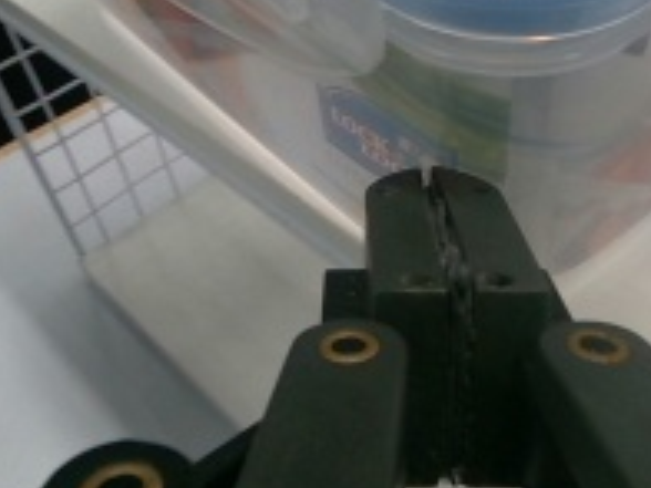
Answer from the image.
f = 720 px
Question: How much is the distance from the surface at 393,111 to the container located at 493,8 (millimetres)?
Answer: 34 mm.

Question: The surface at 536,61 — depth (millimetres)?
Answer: 84 mm.

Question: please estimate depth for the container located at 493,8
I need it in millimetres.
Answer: 80 mm.

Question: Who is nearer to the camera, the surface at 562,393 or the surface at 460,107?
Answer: The surface at 562,393.

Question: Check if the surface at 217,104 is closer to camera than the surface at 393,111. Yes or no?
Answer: No.

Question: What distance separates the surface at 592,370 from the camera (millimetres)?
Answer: 67 mm.

